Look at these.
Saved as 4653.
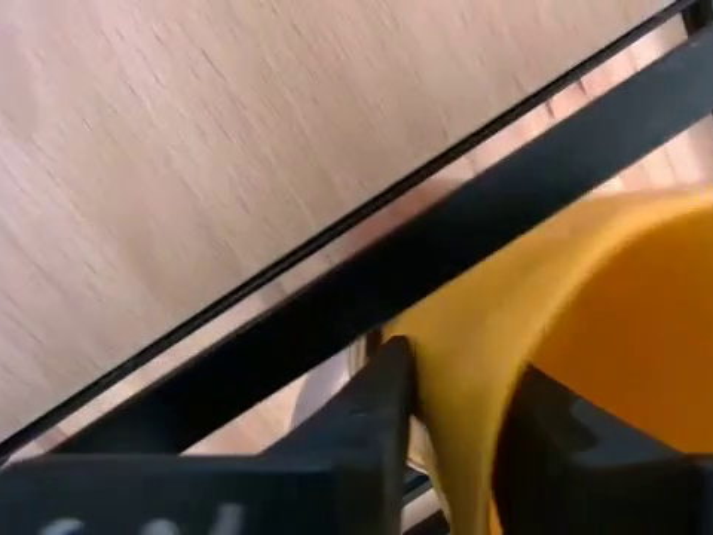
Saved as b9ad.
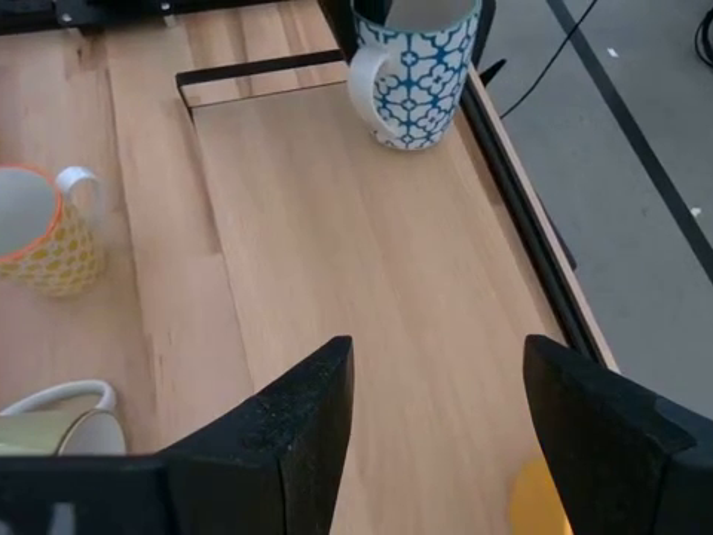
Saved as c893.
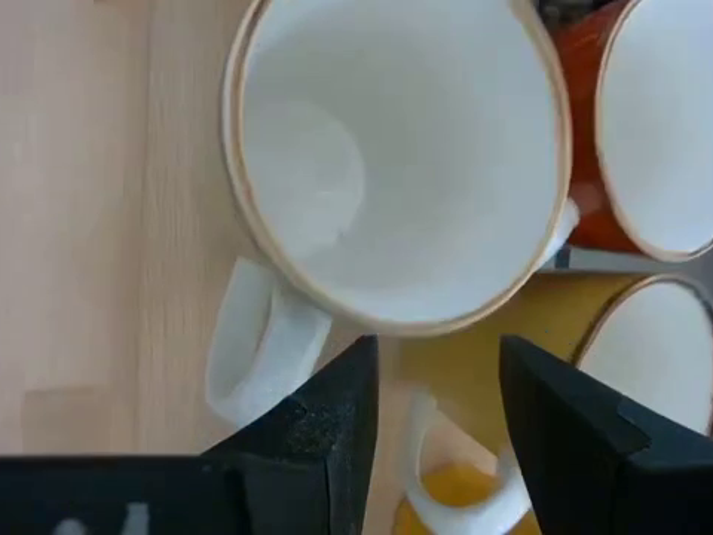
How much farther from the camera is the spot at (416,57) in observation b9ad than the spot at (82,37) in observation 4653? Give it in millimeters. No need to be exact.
199 mm
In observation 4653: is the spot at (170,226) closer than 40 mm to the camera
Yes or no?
no
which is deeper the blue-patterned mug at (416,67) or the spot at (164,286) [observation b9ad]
the spot at (164,286)
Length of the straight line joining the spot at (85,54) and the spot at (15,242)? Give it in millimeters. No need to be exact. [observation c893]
about 123 mm
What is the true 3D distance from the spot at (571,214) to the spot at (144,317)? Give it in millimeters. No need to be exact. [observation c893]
about 288 mm
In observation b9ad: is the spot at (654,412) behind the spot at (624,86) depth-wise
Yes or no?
no
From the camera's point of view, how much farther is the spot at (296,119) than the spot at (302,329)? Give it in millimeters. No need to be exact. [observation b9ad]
about 64 mm
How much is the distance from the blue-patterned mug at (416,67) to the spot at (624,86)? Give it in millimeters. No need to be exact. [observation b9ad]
about 1777 mm
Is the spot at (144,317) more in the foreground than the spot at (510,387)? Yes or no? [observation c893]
no
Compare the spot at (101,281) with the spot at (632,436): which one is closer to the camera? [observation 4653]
the spot at (632,436)
